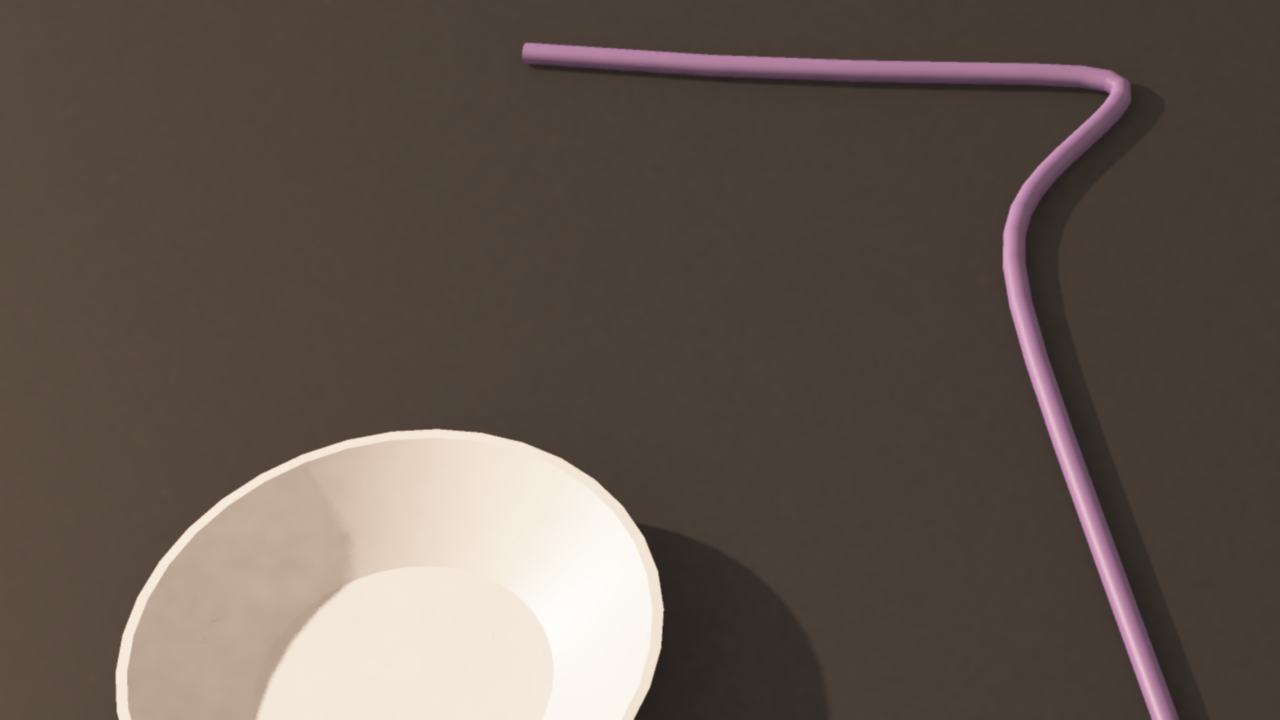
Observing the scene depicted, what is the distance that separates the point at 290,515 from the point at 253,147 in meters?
0.170

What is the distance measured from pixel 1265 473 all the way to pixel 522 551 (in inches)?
8.08

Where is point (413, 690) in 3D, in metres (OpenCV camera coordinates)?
(-0.061, 0.090, 1.036)

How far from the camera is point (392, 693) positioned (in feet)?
3.401

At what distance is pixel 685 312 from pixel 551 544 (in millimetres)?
101

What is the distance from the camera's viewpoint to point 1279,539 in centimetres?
103.1

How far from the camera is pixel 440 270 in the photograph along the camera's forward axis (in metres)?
1.147

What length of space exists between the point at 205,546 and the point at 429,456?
6.7 centimetres

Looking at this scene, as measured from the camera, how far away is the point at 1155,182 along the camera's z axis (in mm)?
1127

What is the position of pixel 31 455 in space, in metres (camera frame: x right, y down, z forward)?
(-0.178, 0.028, 1.121)

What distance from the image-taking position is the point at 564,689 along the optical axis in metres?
1.026

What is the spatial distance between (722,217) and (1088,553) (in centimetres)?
17.2

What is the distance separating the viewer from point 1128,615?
39.91 inches

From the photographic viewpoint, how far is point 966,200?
1.133m

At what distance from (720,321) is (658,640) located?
0.452ft

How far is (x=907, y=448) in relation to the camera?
1.073 meters

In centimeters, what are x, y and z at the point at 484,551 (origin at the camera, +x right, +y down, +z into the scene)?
(-4.3, 5.3, 106.1)

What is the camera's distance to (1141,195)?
3.688ft
